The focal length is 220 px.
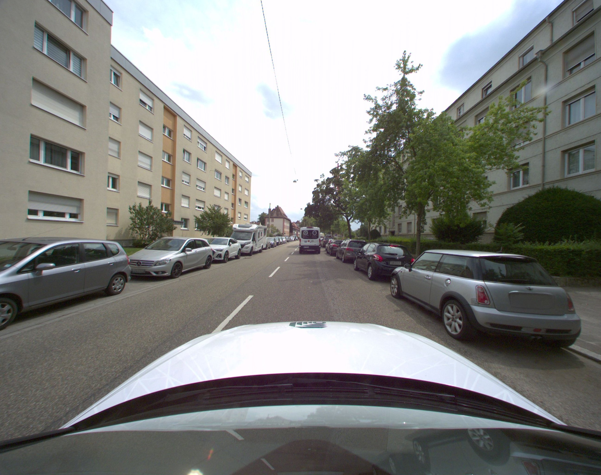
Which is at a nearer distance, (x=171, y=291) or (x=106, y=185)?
(x=171, y=291)

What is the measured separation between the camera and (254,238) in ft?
65.1

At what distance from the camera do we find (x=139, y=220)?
1990cm

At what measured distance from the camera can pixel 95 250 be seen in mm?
6194

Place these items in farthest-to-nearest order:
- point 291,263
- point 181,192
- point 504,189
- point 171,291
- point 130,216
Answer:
point 181,192 > point 130,216 > point 504,189 > point 291,263 > point 171,291

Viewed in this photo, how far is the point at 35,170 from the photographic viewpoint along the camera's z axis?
1120cm

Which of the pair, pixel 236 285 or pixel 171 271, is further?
pixel 171 271

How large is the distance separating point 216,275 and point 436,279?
8009mm

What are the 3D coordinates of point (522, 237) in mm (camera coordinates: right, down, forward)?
(9303, 56, 9623)

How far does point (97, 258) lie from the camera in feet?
20.0

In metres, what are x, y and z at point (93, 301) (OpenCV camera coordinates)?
(-5.16, 1.58, 5.50)

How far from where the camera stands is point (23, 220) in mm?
10792

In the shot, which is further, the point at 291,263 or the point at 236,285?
the point at 291,263

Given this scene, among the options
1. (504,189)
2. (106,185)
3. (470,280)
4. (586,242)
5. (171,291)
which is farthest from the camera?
(504,189)

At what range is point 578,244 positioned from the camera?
757 cm

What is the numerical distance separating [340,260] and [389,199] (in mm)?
5175

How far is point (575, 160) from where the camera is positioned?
13640 mm

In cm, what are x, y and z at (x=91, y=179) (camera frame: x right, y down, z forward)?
(-1316, -346, 1391)

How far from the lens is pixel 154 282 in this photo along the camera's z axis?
25.5 ft

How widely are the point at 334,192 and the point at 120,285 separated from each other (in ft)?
114

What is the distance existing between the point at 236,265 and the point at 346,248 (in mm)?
6762

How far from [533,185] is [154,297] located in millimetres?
22380

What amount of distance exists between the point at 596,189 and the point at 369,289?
50.1 feet
